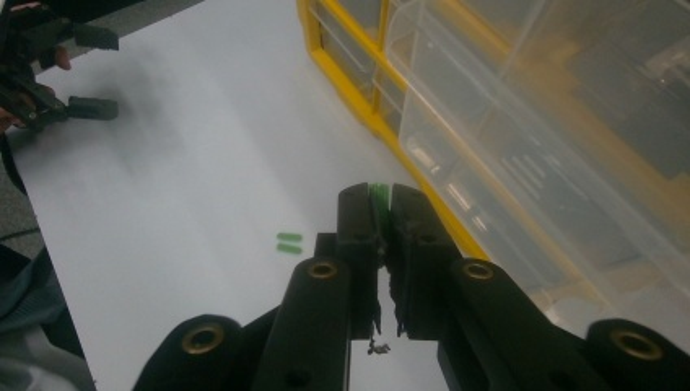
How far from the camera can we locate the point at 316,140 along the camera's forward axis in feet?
1.397

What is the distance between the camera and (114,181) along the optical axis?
0.409 m

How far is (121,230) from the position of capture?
0.386 metres

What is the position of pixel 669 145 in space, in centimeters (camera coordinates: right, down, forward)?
(13.8, -2.1, 14.9)

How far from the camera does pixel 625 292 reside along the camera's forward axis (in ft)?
0.684

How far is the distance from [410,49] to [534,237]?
17.1 cm

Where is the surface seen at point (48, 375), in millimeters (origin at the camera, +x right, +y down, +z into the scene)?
(-309, 188, 367)

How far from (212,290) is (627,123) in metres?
0.355

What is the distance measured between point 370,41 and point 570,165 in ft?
0.685

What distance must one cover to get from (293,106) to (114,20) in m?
1.243

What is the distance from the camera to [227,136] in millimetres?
431

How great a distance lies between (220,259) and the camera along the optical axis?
0.372m

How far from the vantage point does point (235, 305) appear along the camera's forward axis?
0.353 metres

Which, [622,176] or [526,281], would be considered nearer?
[622,176]

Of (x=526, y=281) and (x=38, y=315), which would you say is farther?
(x=38, y=315)

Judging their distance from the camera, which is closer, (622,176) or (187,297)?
(622,176)

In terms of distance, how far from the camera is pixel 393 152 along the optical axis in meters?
0.405

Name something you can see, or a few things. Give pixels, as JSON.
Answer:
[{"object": "clear drawer", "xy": [552, 123]}]
